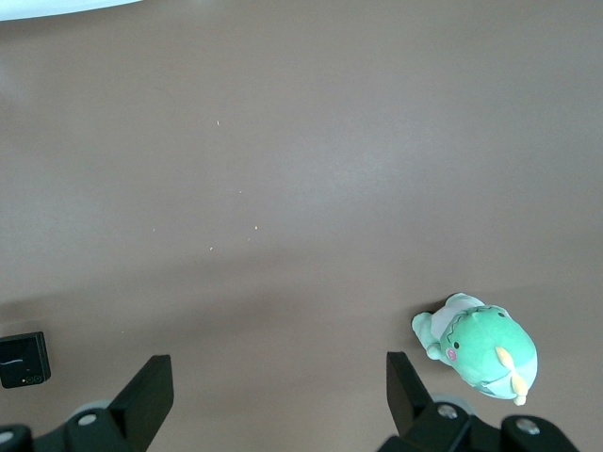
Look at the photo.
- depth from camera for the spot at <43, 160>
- 58.6 cm.
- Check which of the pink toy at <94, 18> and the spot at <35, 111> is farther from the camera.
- No pink toy in view.
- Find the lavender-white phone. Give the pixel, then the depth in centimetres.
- Not in the image.
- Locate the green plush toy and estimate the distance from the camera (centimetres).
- <480, 351>, 42.6 cm
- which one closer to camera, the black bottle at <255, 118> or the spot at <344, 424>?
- Can't see any black bottle.
